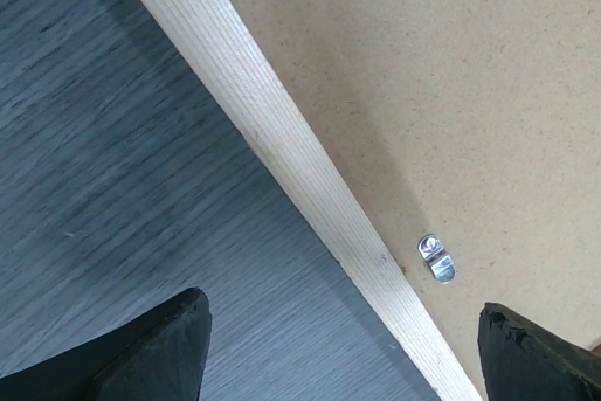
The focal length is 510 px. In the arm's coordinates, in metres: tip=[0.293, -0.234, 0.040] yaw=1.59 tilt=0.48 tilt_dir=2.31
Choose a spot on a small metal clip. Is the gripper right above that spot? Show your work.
Small metal clip: pixel (440, 262)
Spot straight below the gripper: (314, 257)
Offset right in the picture ≈ 0.045 m
Offset up in the picture ≈ -0.009 m
Picture right, in the arm's axes = (cos(yaw), sin(yaw)) = (cos(1.59), sin(1.59)) = (-0.019, 1.000)
Picture up, in the arm's axes = (-sin(yaw), cos(yaw)) = (-1.000, -0.019)
Move = offset right · picture right + offset up · picture up = 0.045 · (-0.019, 1.000) + (-0.009) · (-1.000, -0.019) = (0.008, 0.045) m
Target = tip + move = (0.293, -0.234) + (0.008, 0.045) = (0.301, -0.189) m
Distance to move = √(0.008² + 0.045²) = 0.046 m
Lined up (within 0.02 m)? 0.046 ≥ 0.02, so no
